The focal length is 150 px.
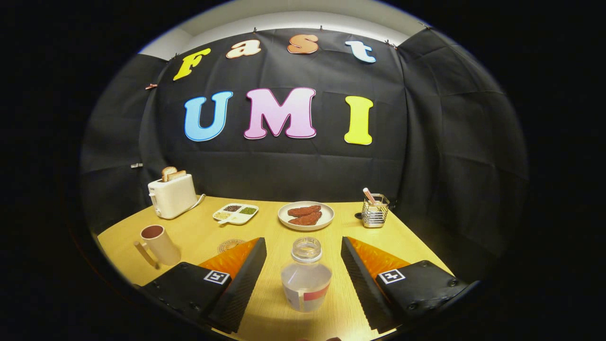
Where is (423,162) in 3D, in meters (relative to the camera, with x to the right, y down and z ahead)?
(0.623, -0.090, 0.654)

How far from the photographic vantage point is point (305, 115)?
26.83 inches

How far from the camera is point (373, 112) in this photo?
0.69m

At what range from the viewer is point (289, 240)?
0.40m

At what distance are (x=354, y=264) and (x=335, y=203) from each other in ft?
1.91

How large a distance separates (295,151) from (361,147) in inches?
12.92

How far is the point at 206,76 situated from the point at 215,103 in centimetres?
27.3

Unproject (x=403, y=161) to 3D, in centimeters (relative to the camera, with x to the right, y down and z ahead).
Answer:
(55.0, -9.8, 75.5)

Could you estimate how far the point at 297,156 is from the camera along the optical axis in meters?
0.72

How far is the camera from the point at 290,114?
2.222 feet

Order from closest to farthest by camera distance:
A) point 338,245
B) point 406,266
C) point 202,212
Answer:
point 406,266, point 338,245, point 202,212

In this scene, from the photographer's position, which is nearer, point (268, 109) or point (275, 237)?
point (275, 237)

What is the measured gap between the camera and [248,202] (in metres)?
0.67

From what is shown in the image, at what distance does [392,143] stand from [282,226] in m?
0.72

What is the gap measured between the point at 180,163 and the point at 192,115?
12.83 inches

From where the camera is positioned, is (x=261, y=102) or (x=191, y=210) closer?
(x=191, y=210)

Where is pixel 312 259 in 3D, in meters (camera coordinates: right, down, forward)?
(0.006, 0.098, 0.138)

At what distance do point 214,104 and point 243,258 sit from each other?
2.840ft

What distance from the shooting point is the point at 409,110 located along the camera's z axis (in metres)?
0.68

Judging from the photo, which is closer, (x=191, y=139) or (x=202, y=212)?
(x=202, y=212)

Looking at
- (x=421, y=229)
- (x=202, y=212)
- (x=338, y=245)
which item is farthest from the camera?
(x=421, y=229)

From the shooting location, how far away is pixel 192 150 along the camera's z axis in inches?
26.58

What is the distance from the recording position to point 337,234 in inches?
16.89
